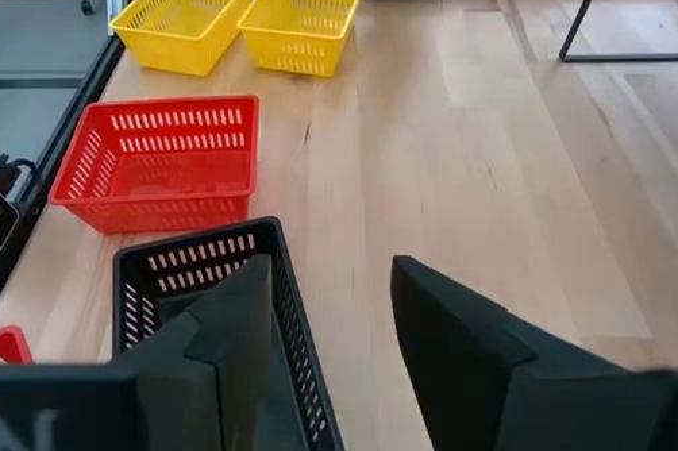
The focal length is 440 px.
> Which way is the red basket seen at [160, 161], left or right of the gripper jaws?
left
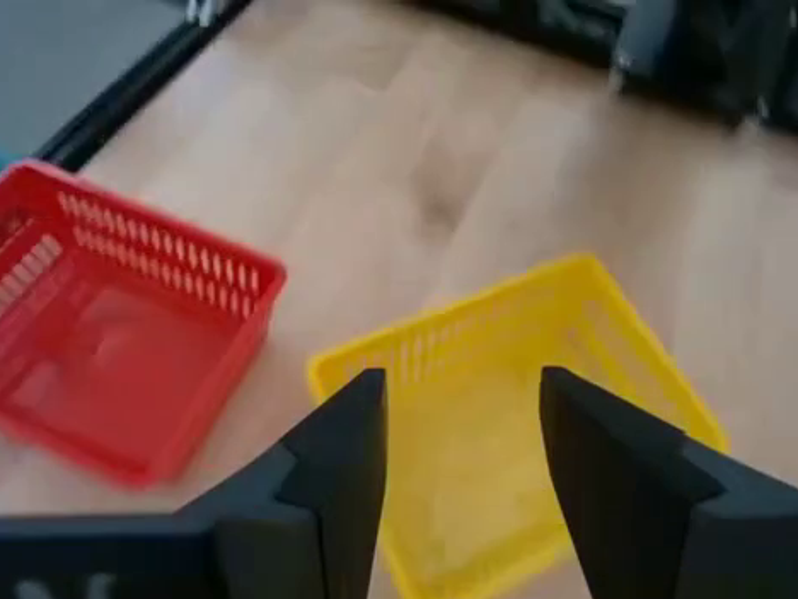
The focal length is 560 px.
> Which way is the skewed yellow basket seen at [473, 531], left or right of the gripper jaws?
right
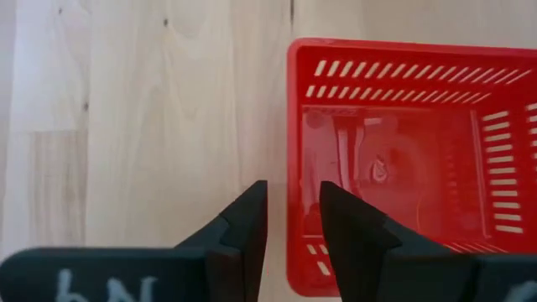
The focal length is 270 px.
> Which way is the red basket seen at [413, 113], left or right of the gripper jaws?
right
